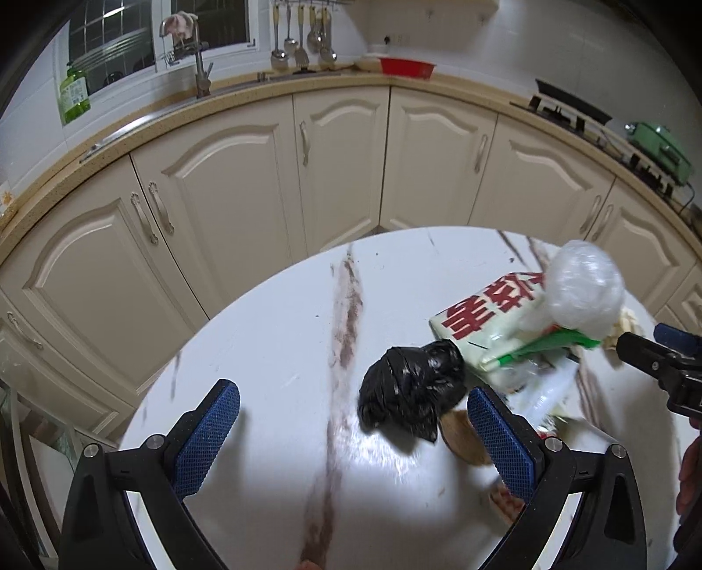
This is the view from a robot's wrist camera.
**Let me know the depth of the brown scrap at column 463, row 441. Answer in m. A rough figure will do.**
0.13 meters, roughly.

**The round white marble table at column 272, row 333 closer than the crumpled black bag at column 413, row 388? Write 1 for yes and 0 for no.**
0

**I need the actual distance from the brown scrap at column 463, row 441 to the round white marble table at column 272, row 333, not the on-screen one. Answer in m. A rough figure will do.**
My estimate is 0.14 meters.

**Distance between the crumpled black bag at column 413, row 388 and point column 345, row 76 please
Answer in m. A rough figure will do.**
Somewhere around 0.89 meters.

**What's farther from the viewpoint: point column 240, row 421 or point column 345, row 76?**
My answer is point column 345, row 76.

**need distance point column 316, row 491 to point column 140, row 324
Answer in m. A rough figure will do.**
I'd say 0.74 meters.

**Measure how far point column 240, row 421 and point column 245, row 464 are from each other. Answer in m. A rough figure will do.**
It comes to 0.03 meters.

